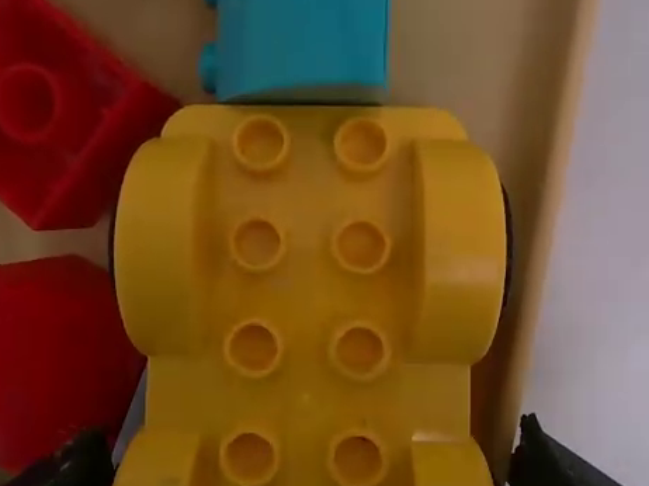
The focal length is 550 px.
Between the surface at <58, 136> and the surface at <179, 72>, the distance is 31 millimeters.
Seen from the camera, the surface at <309, 347> lies at a depth of 78 millimeters.
The surface at <58, 136> sits 91 millimeters from the camera.
From where the picture was taken, the surface at <179, 72> is about 112 millimeters away.
Of the surface at <526, 364> and the surface at <274, 209>, the one sitting further away is the surface at <526, 364>.
Going straight from the surface at <274, 209> to the surface at <526, 364> covers 56 millimeters.
